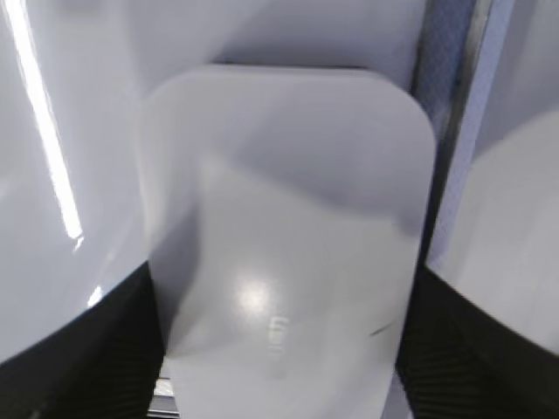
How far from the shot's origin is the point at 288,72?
86mm

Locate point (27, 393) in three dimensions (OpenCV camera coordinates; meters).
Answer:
(-0.036, 0.029, 0.061)

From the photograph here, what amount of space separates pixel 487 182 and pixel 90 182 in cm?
12.1

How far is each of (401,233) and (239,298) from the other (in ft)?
0.13

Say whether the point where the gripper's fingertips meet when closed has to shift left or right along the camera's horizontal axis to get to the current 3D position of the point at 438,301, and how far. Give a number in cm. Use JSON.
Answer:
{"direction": "right", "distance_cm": 3.5}

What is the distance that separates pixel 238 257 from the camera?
0.323ft

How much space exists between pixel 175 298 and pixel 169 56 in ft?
0.20

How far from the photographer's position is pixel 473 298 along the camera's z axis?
0.513 feet

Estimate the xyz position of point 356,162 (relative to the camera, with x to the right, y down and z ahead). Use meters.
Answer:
(0.016, -0.006, 0.090)

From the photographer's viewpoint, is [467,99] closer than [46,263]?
Yes

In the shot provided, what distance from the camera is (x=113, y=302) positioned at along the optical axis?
91 mm

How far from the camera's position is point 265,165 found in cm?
9.1

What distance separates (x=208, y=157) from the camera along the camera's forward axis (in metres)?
0.09

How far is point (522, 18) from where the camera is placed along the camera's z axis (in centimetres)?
10.6

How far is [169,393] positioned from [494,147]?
0.491ft

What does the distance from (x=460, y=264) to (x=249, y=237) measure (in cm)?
8.7

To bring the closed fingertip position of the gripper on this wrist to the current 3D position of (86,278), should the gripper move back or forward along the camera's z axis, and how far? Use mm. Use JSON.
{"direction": "forward", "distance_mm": 29}

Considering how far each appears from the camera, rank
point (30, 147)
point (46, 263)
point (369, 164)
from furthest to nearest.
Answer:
point (46, 263) > point (30, 147) > point (369, 164)

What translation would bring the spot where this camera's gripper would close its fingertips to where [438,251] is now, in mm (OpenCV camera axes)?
(53, -6, 21)

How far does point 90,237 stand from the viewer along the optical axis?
142 millimetres

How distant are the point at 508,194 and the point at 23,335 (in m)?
0.18

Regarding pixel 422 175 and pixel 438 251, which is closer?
pixel 422 175

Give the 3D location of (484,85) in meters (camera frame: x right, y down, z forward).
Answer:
(0.052, -0.028, 0.111)

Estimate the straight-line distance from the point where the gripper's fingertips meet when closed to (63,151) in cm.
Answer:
7.3

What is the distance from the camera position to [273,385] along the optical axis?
111 millimetres

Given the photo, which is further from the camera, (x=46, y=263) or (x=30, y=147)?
(x=46, y=263)

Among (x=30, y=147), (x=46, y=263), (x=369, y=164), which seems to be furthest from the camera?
(x=46, y=263)
